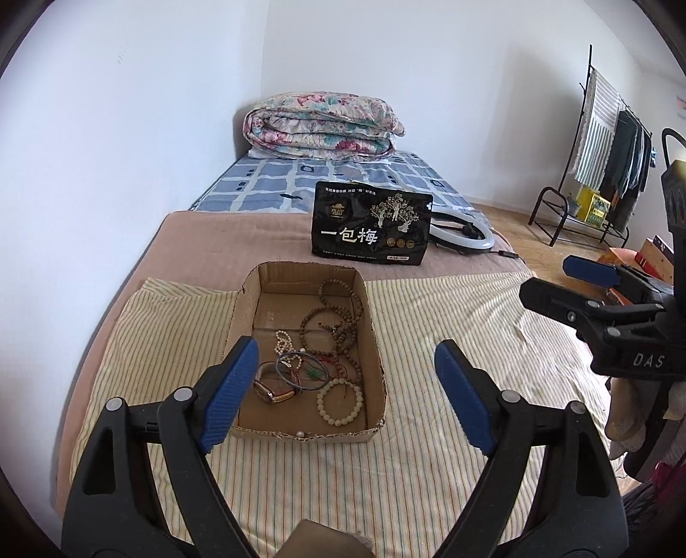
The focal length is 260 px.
Which has more distance from the camera: the striped cloth at pixel x=446, y=317 or the black snack bag at pixel x=370, y=228?
The more distant is the black snack bag.
From where the camera stands, is the shallow cardboard box at pixel x=302, y=271 or the folded floral quilt at pixel x=320, y=129 closer?
It looks like the shallow cardboard box is nearer.
how far away is pixel x=327, y=447 from the camera in this shot
Answer in meters. Roughly is fine.
Estimated at 0.25 m.
